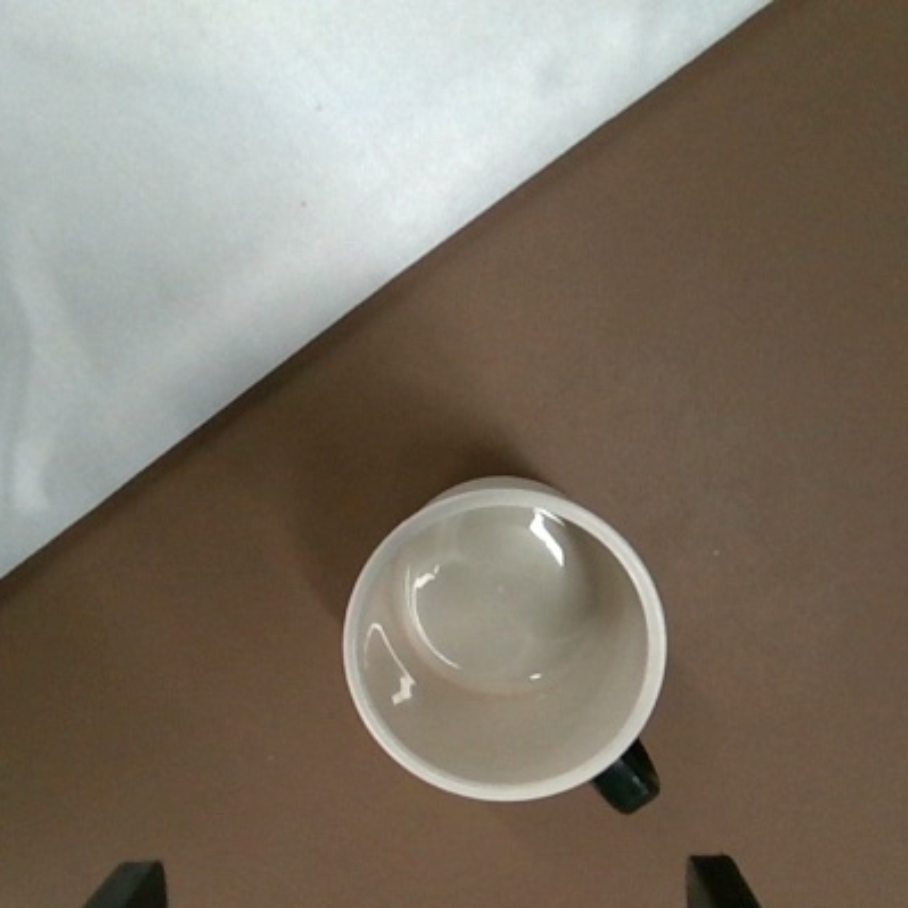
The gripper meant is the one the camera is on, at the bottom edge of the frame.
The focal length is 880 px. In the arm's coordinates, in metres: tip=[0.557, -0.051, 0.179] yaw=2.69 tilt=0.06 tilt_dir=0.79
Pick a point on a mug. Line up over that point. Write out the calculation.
Mug: at (504, 638)
Going straight down, the gripper lands at: (463, 628)
Error right in the picture ≈ 0.015 m
Error up in the picture ≈ -0.004 m
Picture right, in the arm's axes = (cos(yaw), sin(yaw)) = (cos(2.69), sin(2.69)) = (-0.900, 0.436)
Picture up, in the arm's axes = (-sin(yaw), cos(yaw)) = (-0.436, -0.900)
Move = error right × picture right + error up × picture up = 0.015 × (-0.900, 0.436) + (-0.004) × (-0.436, -0.900) = (-0.012, 0.010) m
New position = tip + move = (0.557, -0.051) + (-0.012, 0.010) = (0.545, -0.041) m
Distance to move = √((-0.012)² + 0.010²) = 0.016 m
Lined up before moving (within 0.02 m)? 0.016 < 0.02, so yes
